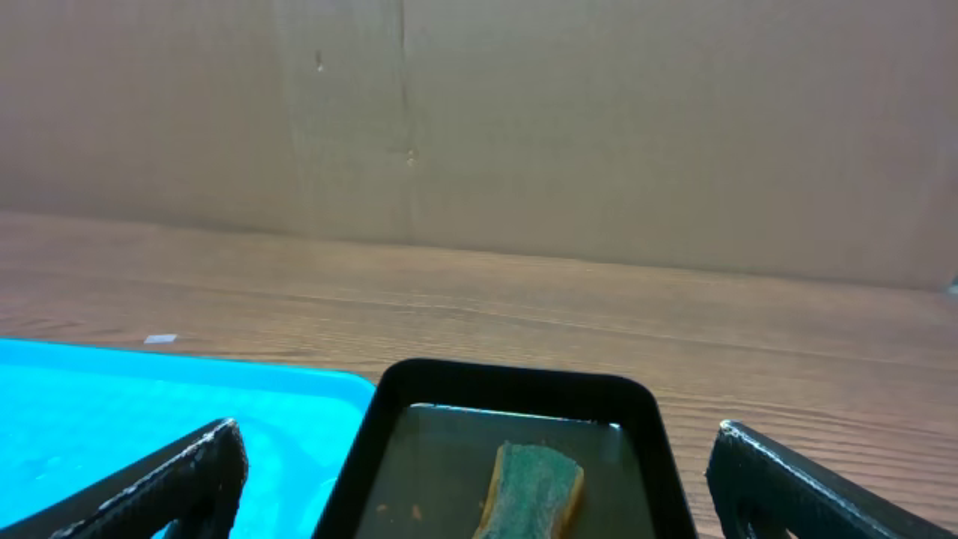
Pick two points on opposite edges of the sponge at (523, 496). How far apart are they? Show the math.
True size ~ 4.6 cm
Endpoints: (490, 487), (574, 511)
Size in pixels = sqrt((574 - 490)**2 + (511 - 487)**2) = 87 px
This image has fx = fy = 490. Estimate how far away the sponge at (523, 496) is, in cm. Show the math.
Distance = focal length * true size / size in pixels = 490 * 4.6 / 87 = 25.9 cm
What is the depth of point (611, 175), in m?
0.58
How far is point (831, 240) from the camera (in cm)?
58.1
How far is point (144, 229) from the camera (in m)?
0.69
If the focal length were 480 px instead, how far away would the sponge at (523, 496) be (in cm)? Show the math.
Distance = focal length * true size / size in pixels = 480 * 4.6 / 87 = 25.4 cm
